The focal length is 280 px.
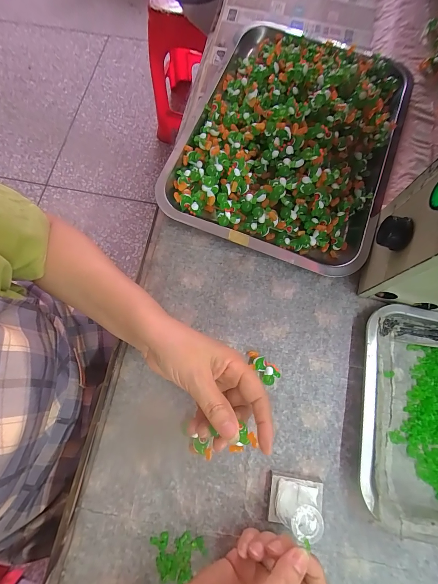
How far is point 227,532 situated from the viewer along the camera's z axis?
0.875 feet

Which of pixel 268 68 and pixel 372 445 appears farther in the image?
pixel 268 68

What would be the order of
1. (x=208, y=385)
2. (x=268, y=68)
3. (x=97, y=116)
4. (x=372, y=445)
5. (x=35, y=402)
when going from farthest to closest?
(x=97, y=116)
(x=268, y=68)
(x=372, y=445)
(x=35, y=402)
(x=208, y=385)

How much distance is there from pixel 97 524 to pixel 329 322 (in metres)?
0.313

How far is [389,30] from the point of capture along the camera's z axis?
0.441 m

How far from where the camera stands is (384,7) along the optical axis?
18.10 inches

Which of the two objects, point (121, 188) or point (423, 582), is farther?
point (121, 188)

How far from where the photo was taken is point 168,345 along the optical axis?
0.761 ft

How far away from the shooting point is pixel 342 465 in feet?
0.934

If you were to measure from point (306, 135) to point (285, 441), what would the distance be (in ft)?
1.116

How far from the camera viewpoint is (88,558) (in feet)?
0.843

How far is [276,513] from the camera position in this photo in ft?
0.858

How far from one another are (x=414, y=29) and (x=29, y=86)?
1792 mm

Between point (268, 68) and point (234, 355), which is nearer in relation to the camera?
point (234, 355)

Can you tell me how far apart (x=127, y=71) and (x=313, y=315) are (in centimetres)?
194.2

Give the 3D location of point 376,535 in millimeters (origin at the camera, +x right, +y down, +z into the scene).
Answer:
(151, 233, 267)

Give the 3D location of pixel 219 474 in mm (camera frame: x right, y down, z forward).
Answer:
(0, 183, 280)

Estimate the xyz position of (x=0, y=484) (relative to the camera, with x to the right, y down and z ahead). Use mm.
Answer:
(-172, 151, 219)

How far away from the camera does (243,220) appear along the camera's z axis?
349mm

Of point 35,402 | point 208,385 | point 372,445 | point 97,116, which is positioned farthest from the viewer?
point 97,116

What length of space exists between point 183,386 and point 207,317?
11.0 cm

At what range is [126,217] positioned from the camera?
1.213 metres

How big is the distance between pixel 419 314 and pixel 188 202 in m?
0.294
